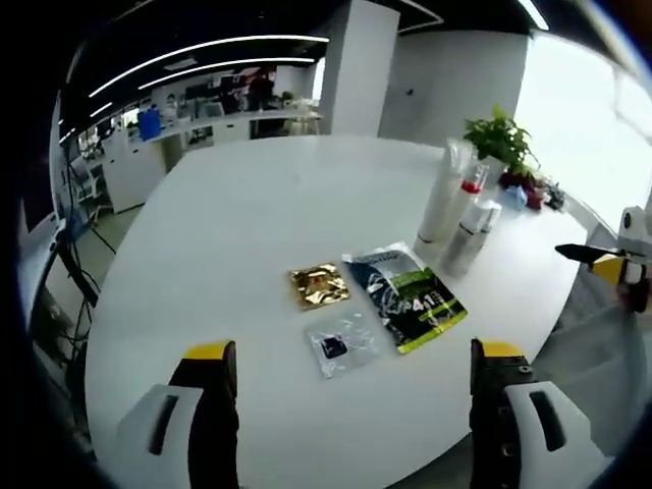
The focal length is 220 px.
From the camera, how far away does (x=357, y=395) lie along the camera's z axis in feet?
0.546

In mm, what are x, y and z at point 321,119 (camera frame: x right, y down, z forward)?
(-359, -1805, 2558)

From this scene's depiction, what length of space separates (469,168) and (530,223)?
22.28 inches

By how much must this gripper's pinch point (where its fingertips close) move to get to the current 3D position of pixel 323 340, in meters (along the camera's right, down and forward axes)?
(-0.022, 0.042, 0.084)

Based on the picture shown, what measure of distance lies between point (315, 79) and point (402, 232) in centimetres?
552.2

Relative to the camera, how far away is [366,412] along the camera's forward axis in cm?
15.4

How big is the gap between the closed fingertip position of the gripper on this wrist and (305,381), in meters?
0.093

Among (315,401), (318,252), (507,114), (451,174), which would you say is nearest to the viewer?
(315,401)

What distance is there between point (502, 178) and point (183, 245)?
48.94 inches

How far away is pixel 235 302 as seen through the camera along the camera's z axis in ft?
0.744

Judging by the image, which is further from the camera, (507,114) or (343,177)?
(507,114)

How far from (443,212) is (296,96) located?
5.860 metres

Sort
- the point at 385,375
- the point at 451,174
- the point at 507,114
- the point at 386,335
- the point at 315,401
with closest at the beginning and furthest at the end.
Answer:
1. the point at 315,401
2. the point at 385,375
3. the point at 386,335
4. the point at 451,174
5. the point at 507,114

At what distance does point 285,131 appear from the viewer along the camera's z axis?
9.203 ft

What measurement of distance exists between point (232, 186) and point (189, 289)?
316 millimetres

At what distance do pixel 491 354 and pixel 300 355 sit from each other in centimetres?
17.3

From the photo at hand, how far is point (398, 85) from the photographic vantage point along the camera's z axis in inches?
101.25

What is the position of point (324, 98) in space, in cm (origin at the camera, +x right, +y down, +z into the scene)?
(-30.9, -204.7, 235.4)

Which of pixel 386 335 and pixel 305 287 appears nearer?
pixel 386 335

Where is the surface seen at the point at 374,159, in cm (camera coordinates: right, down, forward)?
(9.8, -33.4, 73.4)

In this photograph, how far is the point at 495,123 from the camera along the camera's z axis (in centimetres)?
69.2

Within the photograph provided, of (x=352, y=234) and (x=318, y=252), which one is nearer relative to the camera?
(x=318, y=252)

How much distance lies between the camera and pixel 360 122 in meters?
2.501

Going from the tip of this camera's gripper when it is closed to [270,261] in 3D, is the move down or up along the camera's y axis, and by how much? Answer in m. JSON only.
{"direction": "up", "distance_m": 0.036}

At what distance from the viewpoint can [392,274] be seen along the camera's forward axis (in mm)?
287

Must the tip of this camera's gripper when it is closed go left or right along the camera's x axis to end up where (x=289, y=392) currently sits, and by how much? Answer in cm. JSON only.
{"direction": "left", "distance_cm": 5.0}

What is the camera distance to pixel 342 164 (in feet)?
2.095
